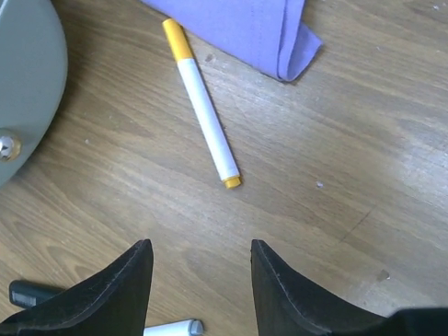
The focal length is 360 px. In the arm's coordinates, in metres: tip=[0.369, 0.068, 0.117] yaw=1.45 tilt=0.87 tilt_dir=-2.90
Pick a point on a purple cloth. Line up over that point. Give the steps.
Purple cloth: at (247, 17)
Going straight down, the gripper lands at: (265, 219)
Error right in the picture ≈ -0.004 m
Error up in the picture ≈ 0.125 m
Picture right, in the arm's axes = (cos(yaw), sin(yaw)) = (cos(1.45), sin(1.45)) = (0.121, 0.993)
Picture up, in the arm's axes = (-sin(yaw), cos(yaw)) = (-0.993, 0.121)
Move = error right × picture right + error up × picture up = -0.004 × (0.121, 0.993) + 0.125 × (-0.993, 0.121) = (-0.125, 0.011) m
New position = tip + move = (0.369, 0.068) + (-0.125, 0.011) = (0.244, 0.079) m
Distance to move = √((-0.125)² + 0.011²) = 0.125 m
Lined up before the move (within 0.02 m)? 0.125 ≥ 0.02, so no
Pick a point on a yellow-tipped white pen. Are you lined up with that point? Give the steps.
Yellow-tipped white pen: at (199, 97)
Going straight down, the gripper lands at: (265, 219)
Error right in the picture ≈ -0.042 m
Error up in the picture ≈ 0.083 m
Picture right, in the arm's axes = (cos(yaw), sin(yaw)) = (cos(1.45), sin(1.45)) = (0.121, 0.993)
Picture up, in the arm's axes = (-sin(yaw), cos(yaw)) = (-0.993, 0.121)
Move = error right × picture right + error up × picture up = -0.042 × (0.121, 0.993) + 0.083 × (-0.993, 0.121) = (-0.088, -0.032) m
New position = tip + move = (0.369, 0.068) + (-0.088, -0.032) = (0.281, 0.036) m
Distance to move = √((-0.088)² + (-0.032)²) = 0.094 m
Lined up (within 0.02 m)? 0.094 ≥ 0.02, so no
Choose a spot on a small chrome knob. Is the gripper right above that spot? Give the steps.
Small chrome knob: at (3, 144)
Going straight down, the gripper lands at: (265, 219)
Error right in the picture ≈ -0.166 m
Error up in the picture ≈ 0.053 m
Picture right, in the arm's axes = (cos(yaw), sin(yaw)) = (cos(1.45), sin(1.45)) = (0.121, 0.993)
Picture up, in the arm's axes = (-sin(yaw), cos(yaw)) = (-0.993, 0.121)
Move = error right × picture right + error up × picture up = -0.166 × (0.121, 0.993) + 0.053 × (-0.993, 0.121) = (-0.073, -0.158) m
New position = tip + move = (0.369, 0.068) + (-0.073, -0.158) = (0.296, -0.090) m
Distance to move = √((-0.073)² + (-0.158)²) = 0.174 m
Lined up (within 0.02 m)? 0.174 ≥ 0.02, so no
